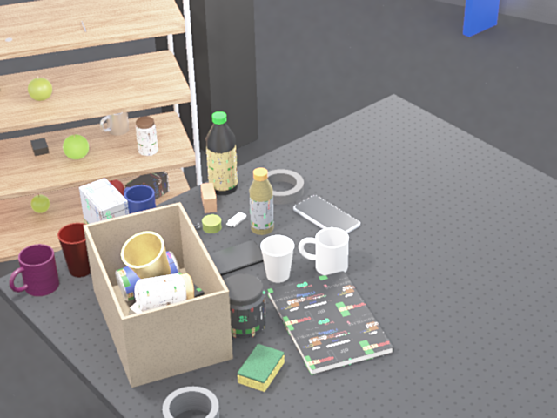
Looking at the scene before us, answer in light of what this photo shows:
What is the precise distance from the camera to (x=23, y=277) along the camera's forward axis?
2156 mm

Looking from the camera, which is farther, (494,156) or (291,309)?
(494,156)

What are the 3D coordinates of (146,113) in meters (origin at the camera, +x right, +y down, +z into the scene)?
(-0.506, -0.366, 4.026)

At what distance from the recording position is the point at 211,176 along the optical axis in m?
2.43

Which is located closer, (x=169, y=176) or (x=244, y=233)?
(x=244, y=233)

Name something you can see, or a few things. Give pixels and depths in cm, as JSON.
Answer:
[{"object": "sponge", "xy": [260, 367], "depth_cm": 195.0}, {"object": "cup", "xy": [145, 254], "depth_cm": 201.8}]

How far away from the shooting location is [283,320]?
2089 mm

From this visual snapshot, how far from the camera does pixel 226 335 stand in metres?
1.97

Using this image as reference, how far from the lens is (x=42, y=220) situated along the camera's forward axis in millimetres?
3450

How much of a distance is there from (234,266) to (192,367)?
0.30 meters

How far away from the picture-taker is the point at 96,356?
2.02 m

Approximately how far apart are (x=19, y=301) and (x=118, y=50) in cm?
246.1

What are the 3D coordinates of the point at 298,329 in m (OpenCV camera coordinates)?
(0.040, 0.236, 2.052)

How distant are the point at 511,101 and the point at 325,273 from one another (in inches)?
82.28

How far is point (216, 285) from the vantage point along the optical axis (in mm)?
1972

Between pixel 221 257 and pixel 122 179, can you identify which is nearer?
pixel 221 257

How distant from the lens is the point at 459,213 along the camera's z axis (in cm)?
237.4

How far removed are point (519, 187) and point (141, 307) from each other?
3.291 ft
